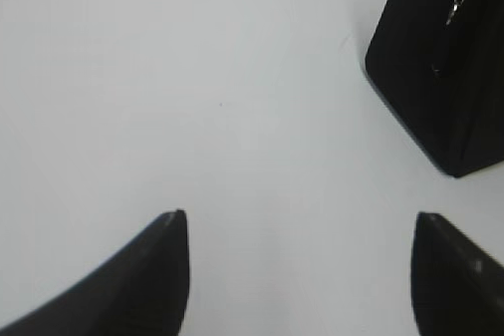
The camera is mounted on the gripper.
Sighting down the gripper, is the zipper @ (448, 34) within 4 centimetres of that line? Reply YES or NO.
NO
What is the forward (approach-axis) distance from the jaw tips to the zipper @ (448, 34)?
25.5 centimetres
